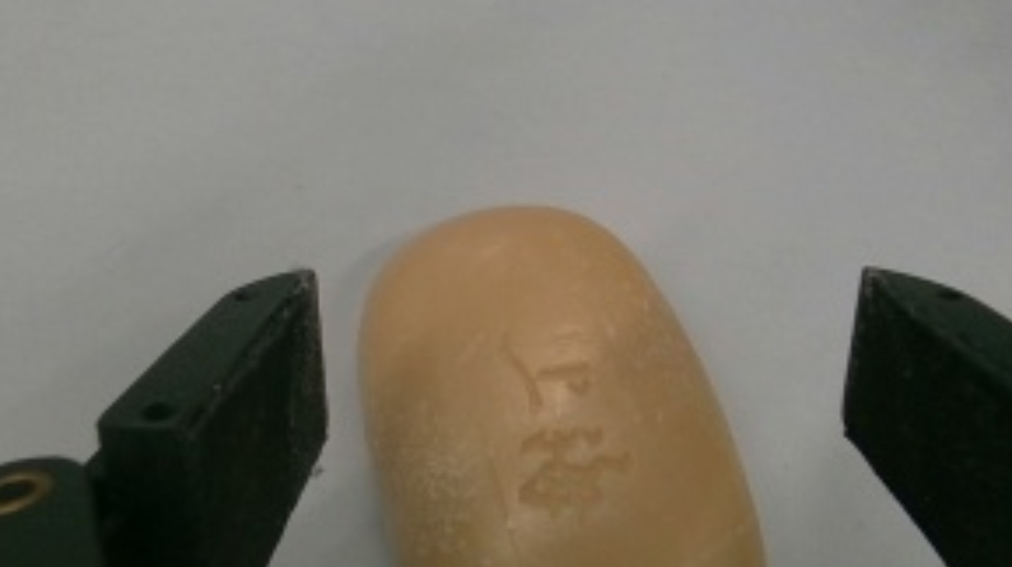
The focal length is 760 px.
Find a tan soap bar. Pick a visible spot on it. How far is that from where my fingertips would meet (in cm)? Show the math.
Where the fingertips would meet: at (572, 323), depth ≈ 11.4 cm
Tan soap bar: at (572, 509), depth ≈ 11.3 cm
Ahead = object depth - fingertip depth = 11.3 - 11.4 = -0.1 cm
Right of the fingertips ≈ 0.0 cm
Down from the fingertips ≈ 2.8 cm
Total distance = √(ahead² + right² + down²) = √((-0.1)² + 0.0² + 2.8²) = 2.8 cm
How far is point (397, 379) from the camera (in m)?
0.127
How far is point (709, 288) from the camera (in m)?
0.159
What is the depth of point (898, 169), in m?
0.176
